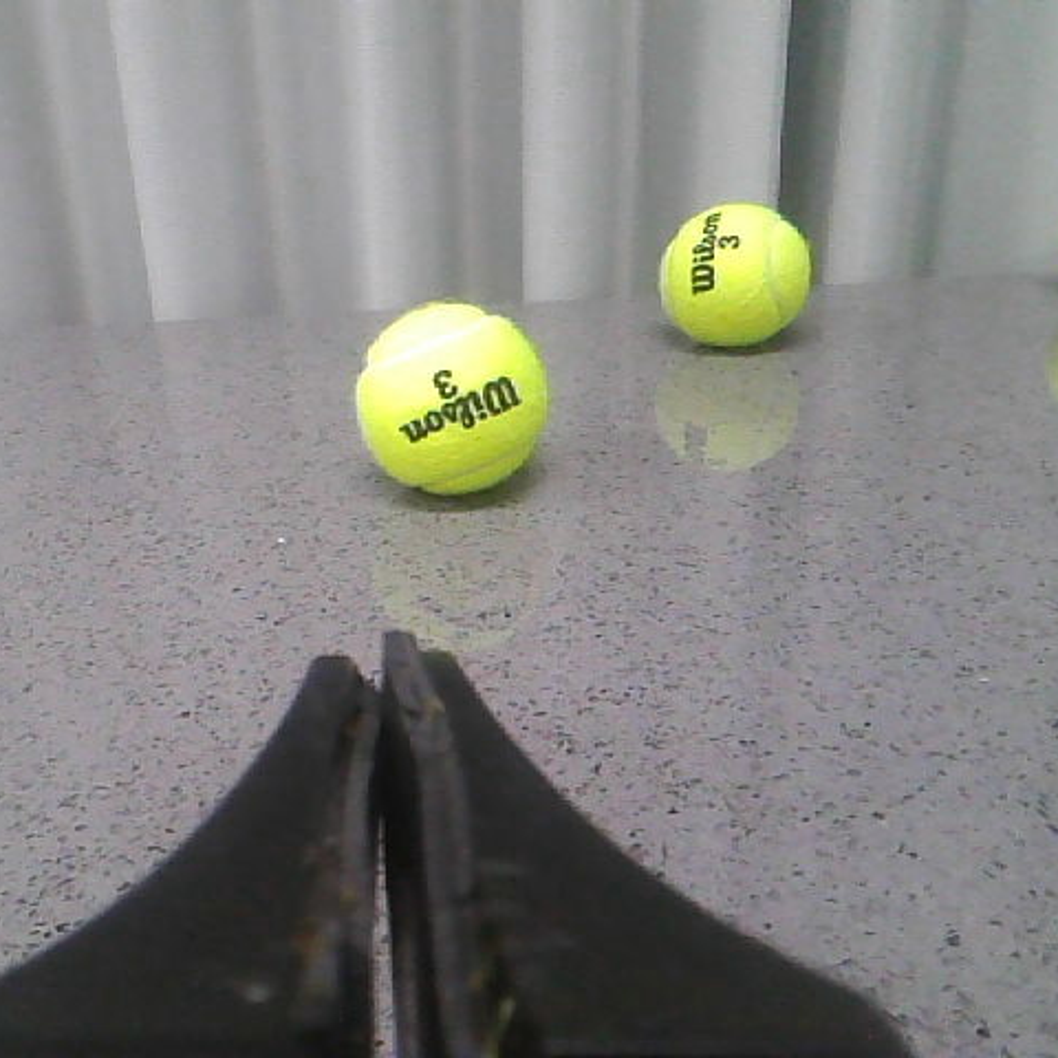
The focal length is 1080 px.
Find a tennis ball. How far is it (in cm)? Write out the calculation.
Location: (450, 391)
Edge pixels: (419, 489), (482, 312)
Apparent size = sqrt((482 - 419)**2 + (489 - 312)**2) = 188 px
Real size ~ 6.4 cm
Distance = focal length * real size / apparent size = 1080 * 6.4 / 188 = 36.8 cm
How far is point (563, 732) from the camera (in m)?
0.26
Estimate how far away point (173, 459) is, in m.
0.45
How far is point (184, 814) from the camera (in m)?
0.24
